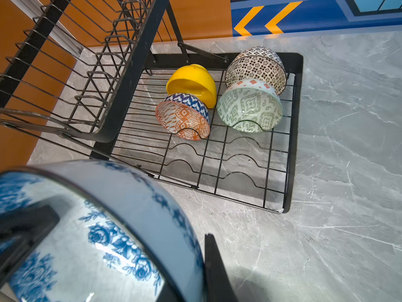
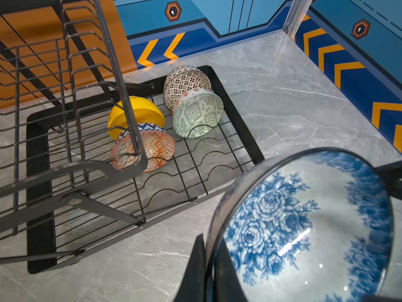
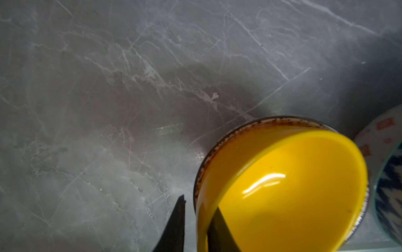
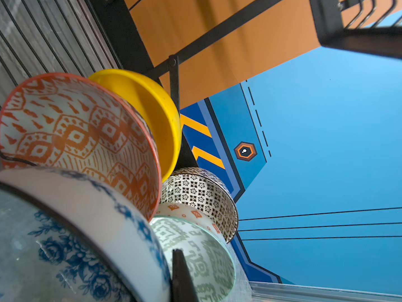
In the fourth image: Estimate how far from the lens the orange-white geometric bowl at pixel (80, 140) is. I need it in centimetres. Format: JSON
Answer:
{"result_cm": 14.2}
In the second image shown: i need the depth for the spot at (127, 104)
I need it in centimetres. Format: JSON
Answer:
{"result_cm": 15.5}
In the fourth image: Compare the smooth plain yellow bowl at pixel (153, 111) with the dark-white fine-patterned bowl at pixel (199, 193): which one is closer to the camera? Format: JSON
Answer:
{"result": "smooth plain yellow bowl"}
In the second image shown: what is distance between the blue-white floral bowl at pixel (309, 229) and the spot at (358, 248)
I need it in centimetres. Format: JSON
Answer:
{"result_cm": 2.9}
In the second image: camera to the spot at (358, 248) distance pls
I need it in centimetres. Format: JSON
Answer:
{"result_cm": 10.9}
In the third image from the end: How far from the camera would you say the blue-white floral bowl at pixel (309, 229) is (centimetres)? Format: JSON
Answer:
{"result_cm": 13.0}
